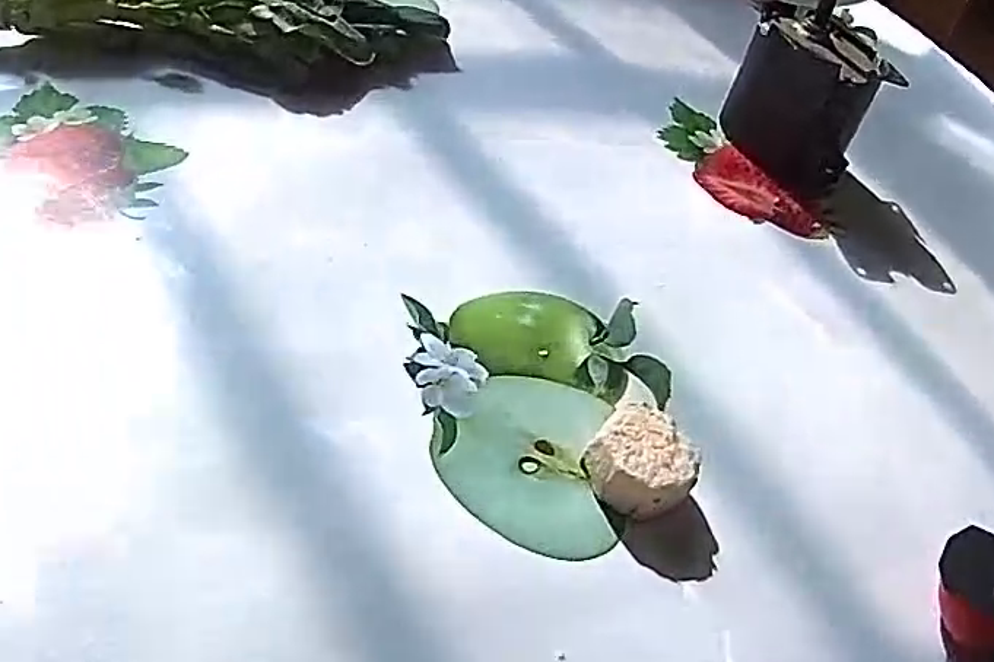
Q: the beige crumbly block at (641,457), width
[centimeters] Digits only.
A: 2.7
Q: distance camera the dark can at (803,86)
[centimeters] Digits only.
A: 31.0
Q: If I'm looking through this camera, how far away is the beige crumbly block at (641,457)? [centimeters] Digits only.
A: 21.0
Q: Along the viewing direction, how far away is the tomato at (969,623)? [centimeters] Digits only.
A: 19.4
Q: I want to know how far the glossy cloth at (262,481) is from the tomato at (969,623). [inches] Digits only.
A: 7.2
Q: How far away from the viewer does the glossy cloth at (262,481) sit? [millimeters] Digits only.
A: 205
